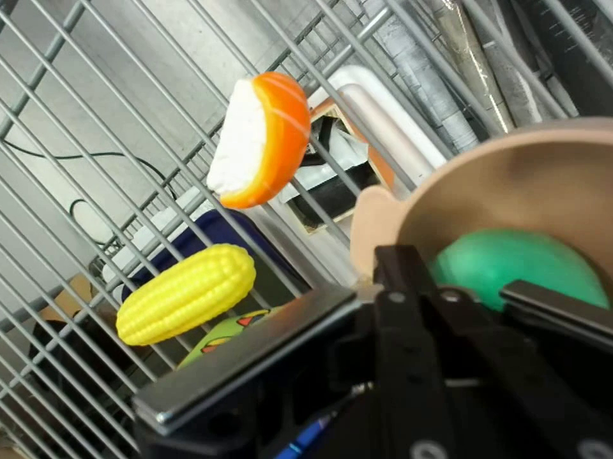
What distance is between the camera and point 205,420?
0.278 feet

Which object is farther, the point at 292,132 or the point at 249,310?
the point at 249,310

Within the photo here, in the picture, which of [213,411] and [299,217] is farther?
[299,217]

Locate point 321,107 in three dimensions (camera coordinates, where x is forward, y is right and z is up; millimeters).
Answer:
(572, 19, 150)

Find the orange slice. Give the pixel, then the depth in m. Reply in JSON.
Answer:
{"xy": [262, 144], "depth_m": 0.178}

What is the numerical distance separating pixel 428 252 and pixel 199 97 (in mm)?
921

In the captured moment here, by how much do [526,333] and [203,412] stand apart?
80 millimetres

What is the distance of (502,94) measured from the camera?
25.89 inches

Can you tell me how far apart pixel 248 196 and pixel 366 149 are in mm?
371

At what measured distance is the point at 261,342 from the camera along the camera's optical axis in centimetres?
10.5

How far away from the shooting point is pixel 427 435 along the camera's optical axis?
70 millimetres

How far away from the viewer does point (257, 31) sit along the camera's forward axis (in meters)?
0.933

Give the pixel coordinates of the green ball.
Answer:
(524,264)

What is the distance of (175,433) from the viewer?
0.081 meters

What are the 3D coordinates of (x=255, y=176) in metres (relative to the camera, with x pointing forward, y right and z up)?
(0.183, -0.020, 0.021)

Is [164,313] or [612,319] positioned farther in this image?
[164,313]

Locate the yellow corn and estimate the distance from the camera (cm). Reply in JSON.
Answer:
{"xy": [185, 294], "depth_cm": 21.6}

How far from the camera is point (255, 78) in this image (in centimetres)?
17.7

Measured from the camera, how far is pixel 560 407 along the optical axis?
0.076m

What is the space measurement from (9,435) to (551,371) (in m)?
0.407
